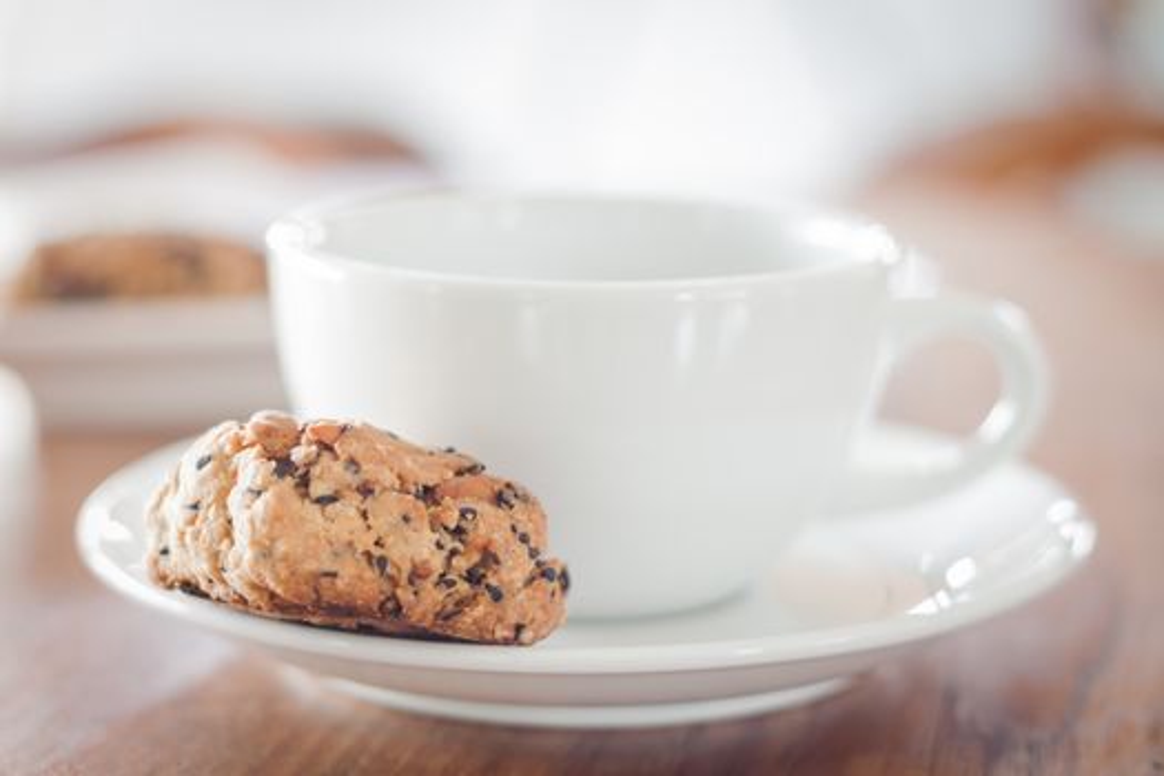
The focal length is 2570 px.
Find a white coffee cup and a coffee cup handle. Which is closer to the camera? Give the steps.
White coffee cup: pixel (635, 366), depth ~ 36.9 cm
Coffee cup handle: pixel (998, 420), depth ~ 42.1 cm
Compare the depths: 36.9 < 42.1
Closer to the camera: white coffee cup
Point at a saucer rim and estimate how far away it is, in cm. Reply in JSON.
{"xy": [573, 655], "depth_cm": 33.3}
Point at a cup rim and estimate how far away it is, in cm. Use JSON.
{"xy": [313, 213], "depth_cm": 41.5}
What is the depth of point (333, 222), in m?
0.411
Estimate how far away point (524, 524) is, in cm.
34.5
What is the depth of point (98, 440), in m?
0.520
